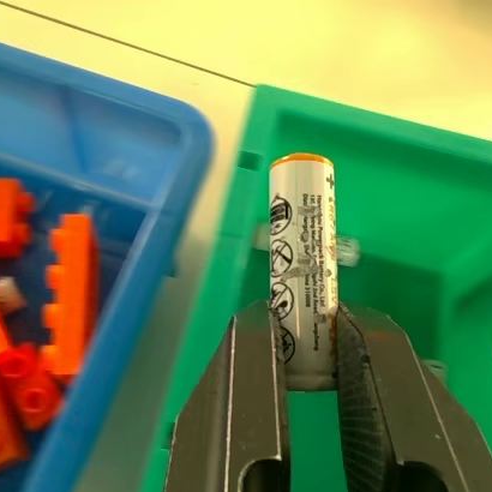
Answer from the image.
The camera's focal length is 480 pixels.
What's the end-to-end length of the battery near column 303, row 192, in centimetres? No need to be exact. -> 5
What is the distance between the camera and the battery near column 303, row 192, in centimetres? No need to be exact. -> 10
Before I pick it up, is the battery near column 303, row 192 wider than 3.1 centimeters? Reply YES or NO. -> NO
